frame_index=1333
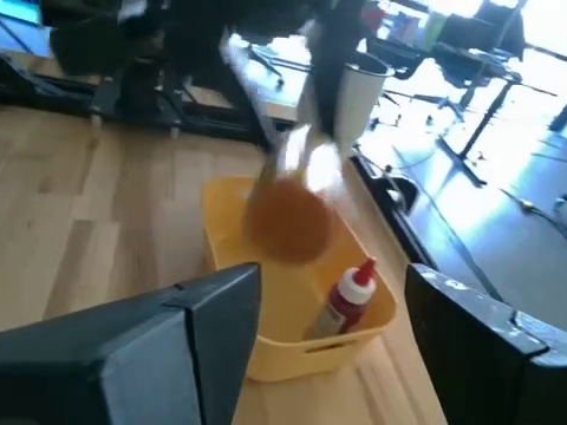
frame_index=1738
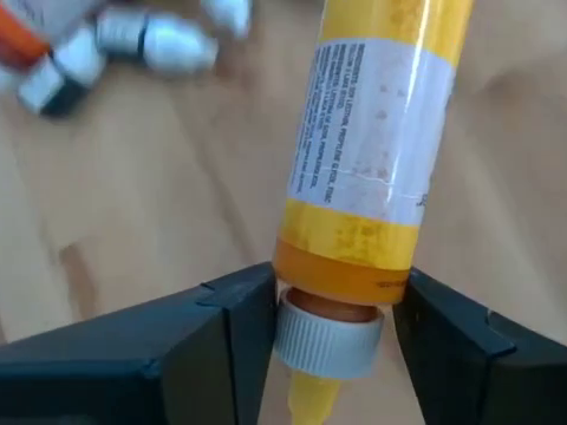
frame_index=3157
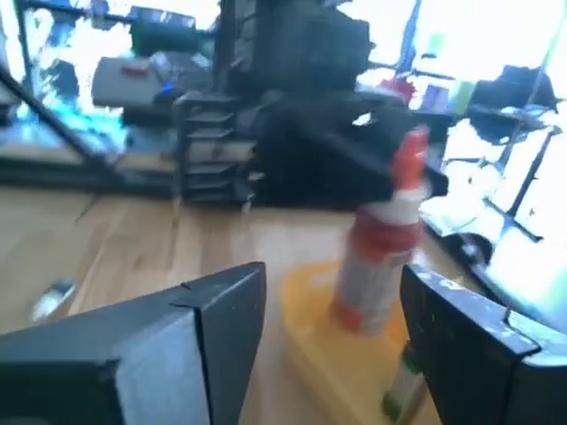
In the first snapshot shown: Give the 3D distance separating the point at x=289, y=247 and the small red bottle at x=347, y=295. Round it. Around 17 cm.
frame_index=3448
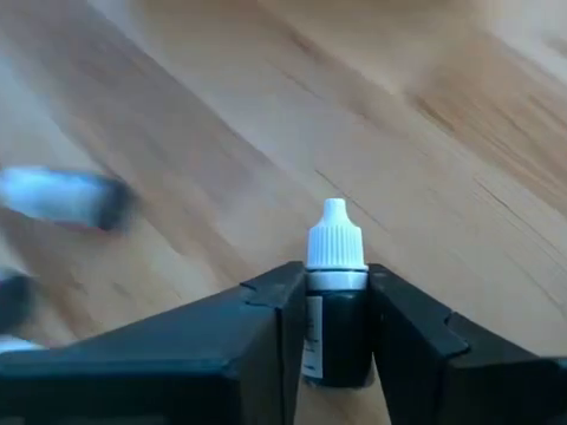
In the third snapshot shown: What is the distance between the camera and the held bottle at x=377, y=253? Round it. It's roughly 18 cm from the lens.
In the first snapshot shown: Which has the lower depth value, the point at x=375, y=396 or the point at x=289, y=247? Should be the point at x=289, y=247.
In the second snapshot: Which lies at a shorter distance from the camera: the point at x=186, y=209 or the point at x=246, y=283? The point at x=246, y=283, by the look of it.
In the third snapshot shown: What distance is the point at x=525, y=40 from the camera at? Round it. The point at x=525, y=40 sits about 334 cm away.
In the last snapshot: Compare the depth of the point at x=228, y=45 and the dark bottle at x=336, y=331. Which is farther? I think the point at x=228, y=45.
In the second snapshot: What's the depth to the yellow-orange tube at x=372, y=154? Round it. Its depth is about 8 cm.
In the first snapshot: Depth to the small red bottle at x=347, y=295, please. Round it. 31 cm from the camera.
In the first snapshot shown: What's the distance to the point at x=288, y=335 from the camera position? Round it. It's 37 cm away.
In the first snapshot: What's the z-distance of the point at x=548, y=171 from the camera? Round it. It's about 349 cm away.
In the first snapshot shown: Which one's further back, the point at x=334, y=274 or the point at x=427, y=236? The point at x=427, y=236 is deeper.
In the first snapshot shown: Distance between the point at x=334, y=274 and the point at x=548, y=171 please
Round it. I get 398 cm.
